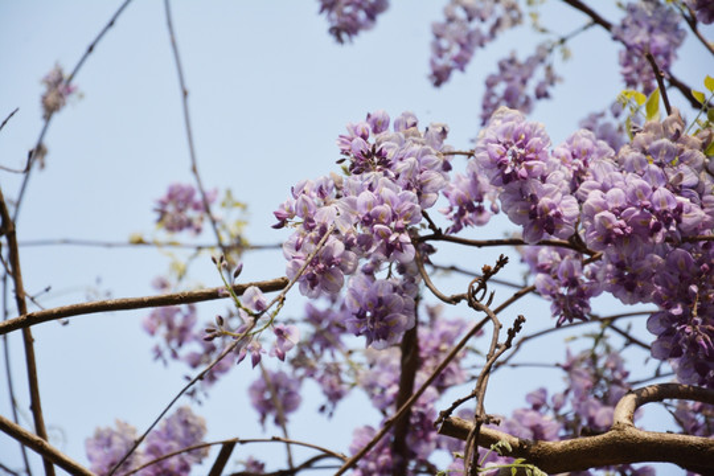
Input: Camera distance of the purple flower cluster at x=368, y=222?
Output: Approximately 84.6cm.
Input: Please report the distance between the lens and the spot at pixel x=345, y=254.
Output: Approximately 85.2cm.
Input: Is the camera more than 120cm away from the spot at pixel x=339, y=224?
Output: No.
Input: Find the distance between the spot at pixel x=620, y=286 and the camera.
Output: Approximately 92.5cm.
